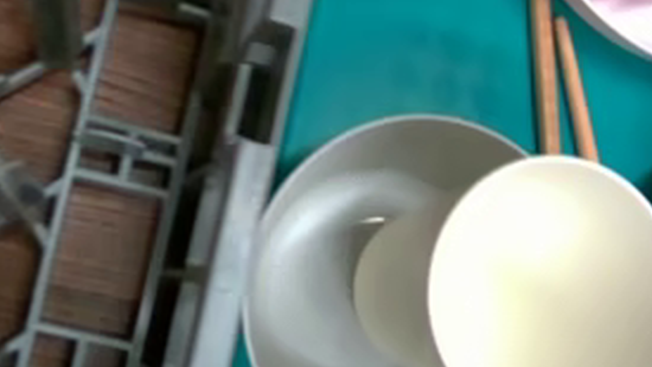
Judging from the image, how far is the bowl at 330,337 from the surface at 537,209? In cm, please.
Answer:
9.8
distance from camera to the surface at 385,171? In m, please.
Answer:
0.280
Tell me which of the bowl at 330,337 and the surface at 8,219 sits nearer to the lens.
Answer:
surface at 8,219
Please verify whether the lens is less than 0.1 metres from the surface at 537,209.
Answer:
no
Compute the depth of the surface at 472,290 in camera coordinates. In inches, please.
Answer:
8.3
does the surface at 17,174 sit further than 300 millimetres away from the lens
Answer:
no
